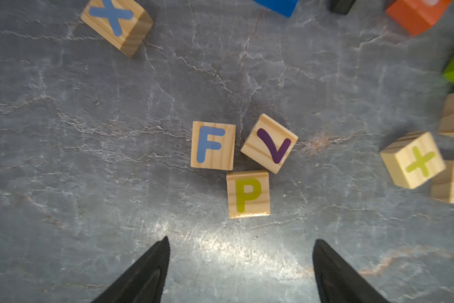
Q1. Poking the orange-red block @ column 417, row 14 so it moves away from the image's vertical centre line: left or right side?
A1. Left

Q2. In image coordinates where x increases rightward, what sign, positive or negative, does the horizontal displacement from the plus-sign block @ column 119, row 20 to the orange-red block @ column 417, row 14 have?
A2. Positive

